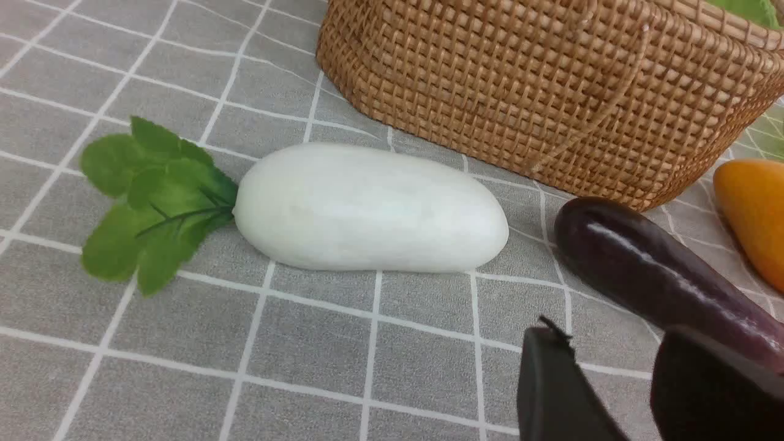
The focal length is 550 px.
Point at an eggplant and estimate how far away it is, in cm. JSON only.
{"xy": [619, 252], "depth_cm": 26.6}
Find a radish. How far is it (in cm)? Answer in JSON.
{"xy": [341, 207], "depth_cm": 21.7}
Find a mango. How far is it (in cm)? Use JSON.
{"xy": [747, 178], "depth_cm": 36.2}
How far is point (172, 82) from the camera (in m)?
0.30
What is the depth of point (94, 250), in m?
0.20
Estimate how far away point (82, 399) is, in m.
0.18
